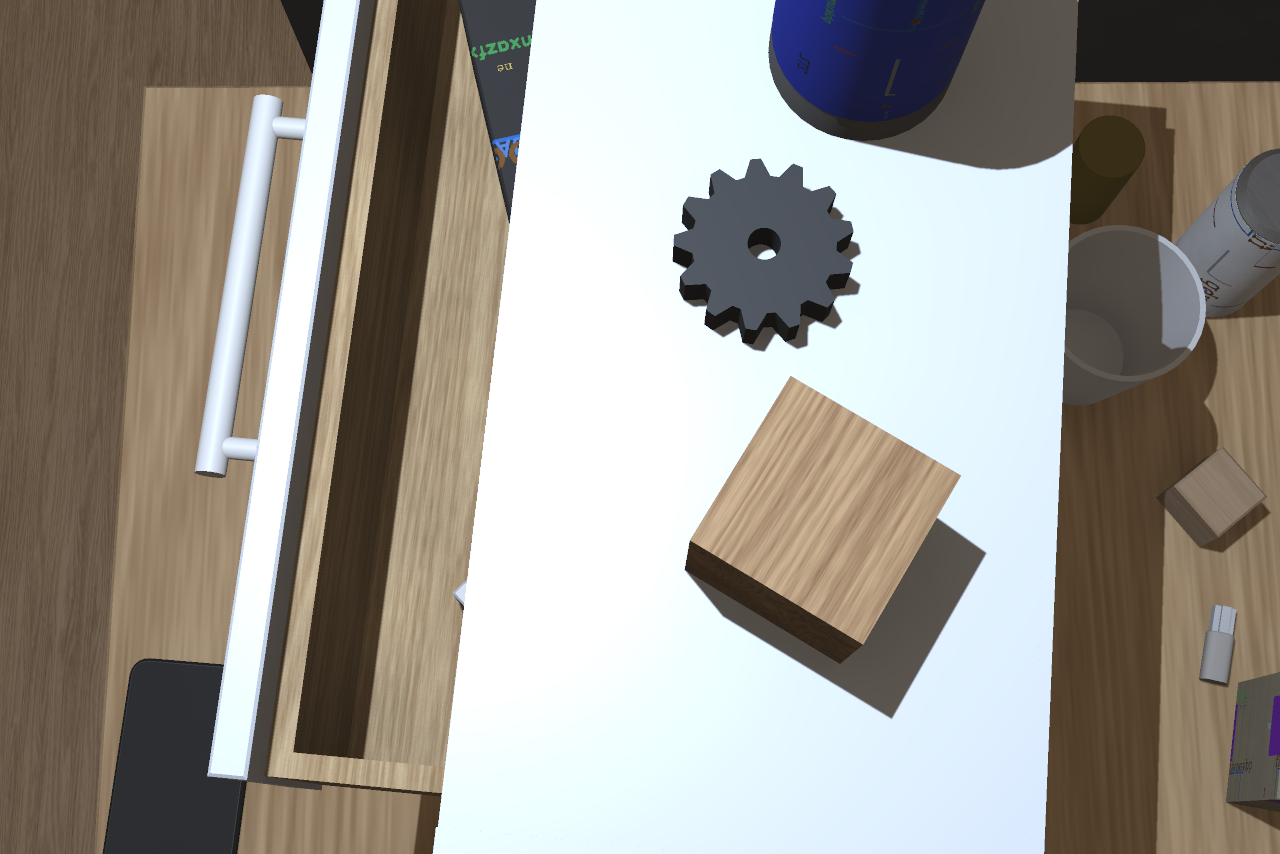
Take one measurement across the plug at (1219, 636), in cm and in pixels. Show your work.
Real span: about 4.3 cm
Endpoints: (1213, 682), (1224, 606)
Span in the image = sqrt((1224 - 1213)^2 + (682 - 606)^2) = 77 px
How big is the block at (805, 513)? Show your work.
Real span: about 5.3 cm
Endpoints: (732, 471), (904, 571)
Span in the image = sqrt((904 - 732)^2 + (571 - 471)^2) = 199 px
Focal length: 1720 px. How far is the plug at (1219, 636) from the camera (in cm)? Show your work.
Depth = focal length * real span / span in the image = 1720 * 4.3 / 77 = 96.1 cm
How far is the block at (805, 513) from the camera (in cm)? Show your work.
Depth = focal length * real span / span in the image = 1720 * 5.3 / 199 = 45.8 cm
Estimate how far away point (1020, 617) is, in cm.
50.8
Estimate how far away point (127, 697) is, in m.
0.946
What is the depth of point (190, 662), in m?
0.951
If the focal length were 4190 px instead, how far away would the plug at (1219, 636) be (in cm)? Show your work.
Depth = focal length * real span / span in the image = 4190 * 4.3 / 77 = 234.0 cm
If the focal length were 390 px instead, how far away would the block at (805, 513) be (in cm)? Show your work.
Depth = focal length * real span / span in the image = 390 * 5.3 / 199 = 10.4 cm
